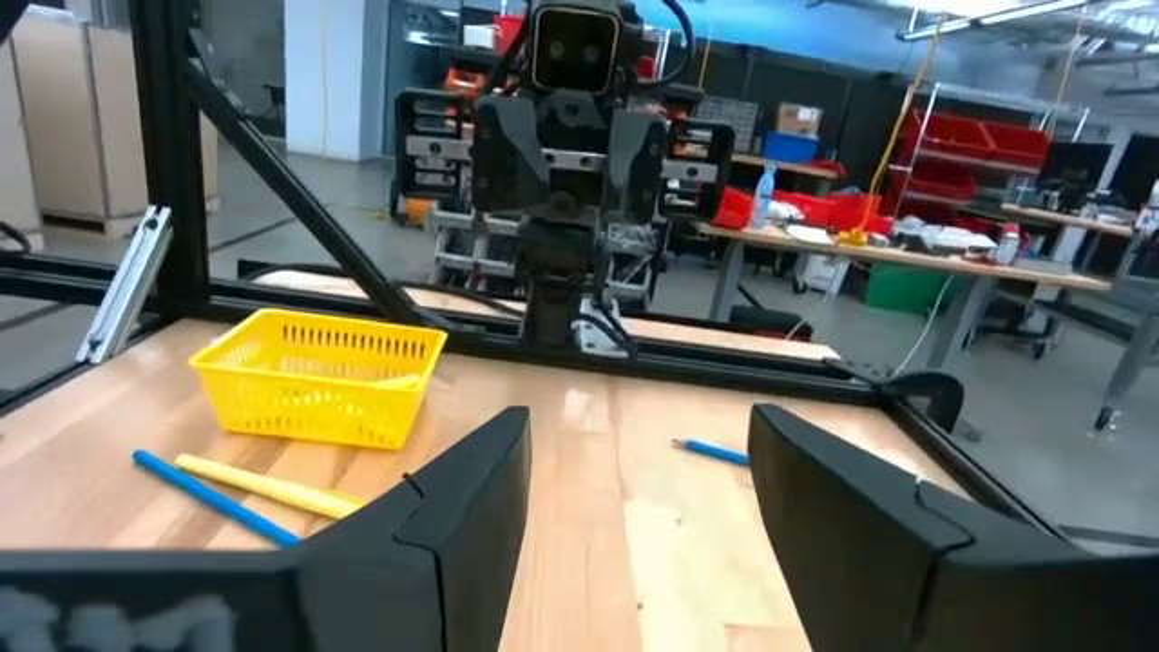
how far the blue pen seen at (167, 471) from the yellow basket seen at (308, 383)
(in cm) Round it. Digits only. 9
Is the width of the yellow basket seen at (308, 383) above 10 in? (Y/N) N
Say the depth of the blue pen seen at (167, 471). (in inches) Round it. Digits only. 14
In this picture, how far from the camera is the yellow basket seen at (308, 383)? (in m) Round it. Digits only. 0.38
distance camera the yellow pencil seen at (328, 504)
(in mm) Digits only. 345
